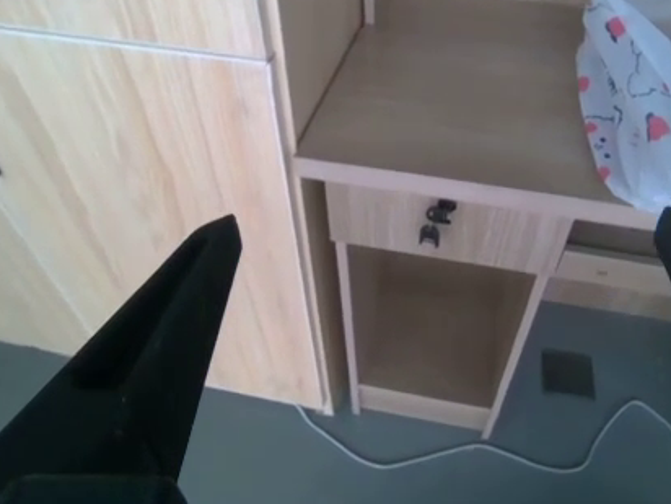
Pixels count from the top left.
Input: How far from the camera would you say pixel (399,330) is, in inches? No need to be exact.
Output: About 39 inches
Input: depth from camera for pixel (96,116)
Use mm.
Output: About 580 millimeters
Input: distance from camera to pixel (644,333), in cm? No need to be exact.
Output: About 107 centimeters
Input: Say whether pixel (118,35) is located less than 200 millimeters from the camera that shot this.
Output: No
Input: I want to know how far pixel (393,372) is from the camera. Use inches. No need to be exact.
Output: About 37 inches
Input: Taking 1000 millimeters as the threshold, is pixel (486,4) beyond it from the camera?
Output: No
